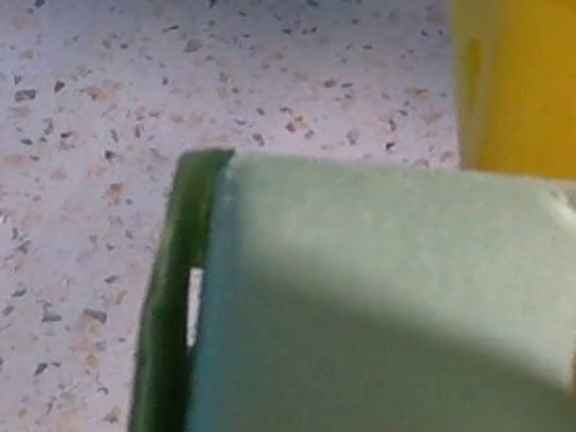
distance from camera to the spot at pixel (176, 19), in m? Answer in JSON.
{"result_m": 0.193}

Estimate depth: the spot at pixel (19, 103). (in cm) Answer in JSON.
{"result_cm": 17.6}

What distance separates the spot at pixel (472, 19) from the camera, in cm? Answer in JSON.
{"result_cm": 6.8}

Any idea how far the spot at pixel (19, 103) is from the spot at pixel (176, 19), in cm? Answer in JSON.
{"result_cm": 4.3}

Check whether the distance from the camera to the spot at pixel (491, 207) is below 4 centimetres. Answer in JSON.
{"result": false}

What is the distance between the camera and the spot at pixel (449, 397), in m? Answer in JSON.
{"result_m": 0.049}

